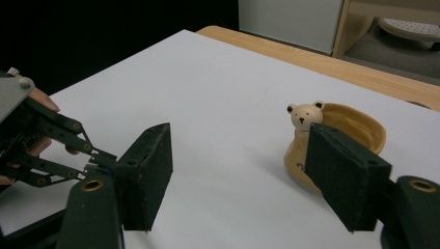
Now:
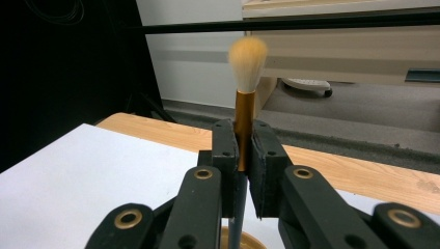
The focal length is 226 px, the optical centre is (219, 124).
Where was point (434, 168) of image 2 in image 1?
out of view
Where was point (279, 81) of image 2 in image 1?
[374, 24]
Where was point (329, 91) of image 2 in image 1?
[438, 44]
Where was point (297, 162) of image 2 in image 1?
[400, 89]
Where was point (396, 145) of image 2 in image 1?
out of view
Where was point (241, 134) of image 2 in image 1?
moved
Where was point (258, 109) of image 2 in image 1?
[340, 53]
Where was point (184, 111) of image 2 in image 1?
hidden
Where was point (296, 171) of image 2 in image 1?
on the gripper
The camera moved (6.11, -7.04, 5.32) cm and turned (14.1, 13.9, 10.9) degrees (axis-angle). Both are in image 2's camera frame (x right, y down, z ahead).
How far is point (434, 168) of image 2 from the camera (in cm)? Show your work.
Match in image 1: out of view, so can't triangulate
Depth ≈ 106.9 cm
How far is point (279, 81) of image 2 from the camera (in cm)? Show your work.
Match in image 1: (374, 24)
Lens distortion: small
Without the rotation = (374, 24) rotated by (-14.1, -13.9, -10.9) degrees = (283, 75)
Disparity in y = 75 - 81 = -6 px, too small to triangulate
Depth ≈ 204.8 cm
